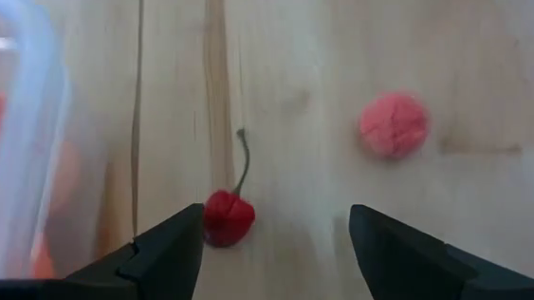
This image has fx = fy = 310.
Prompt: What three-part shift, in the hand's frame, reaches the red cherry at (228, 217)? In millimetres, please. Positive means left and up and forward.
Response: [19, -6, 9]

